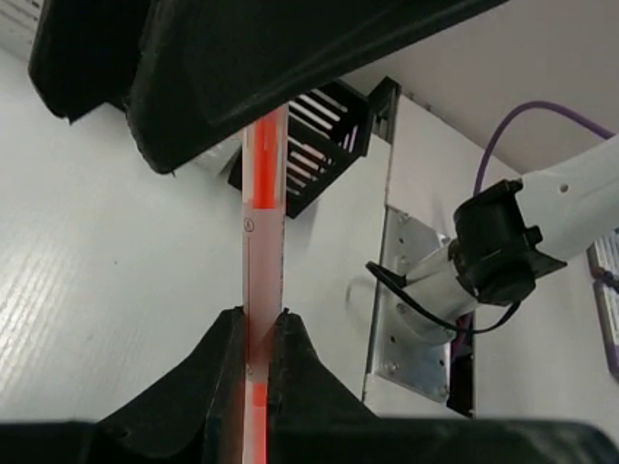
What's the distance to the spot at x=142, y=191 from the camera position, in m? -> 0.476
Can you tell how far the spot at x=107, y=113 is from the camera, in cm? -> 49.6
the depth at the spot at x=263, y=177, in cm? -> 13.0
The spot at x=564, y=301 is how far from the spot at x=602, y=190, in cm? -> 36.7
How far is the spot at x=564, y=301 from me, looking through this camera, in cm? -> 74.1
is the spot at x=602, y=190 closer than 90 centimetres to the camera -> yes
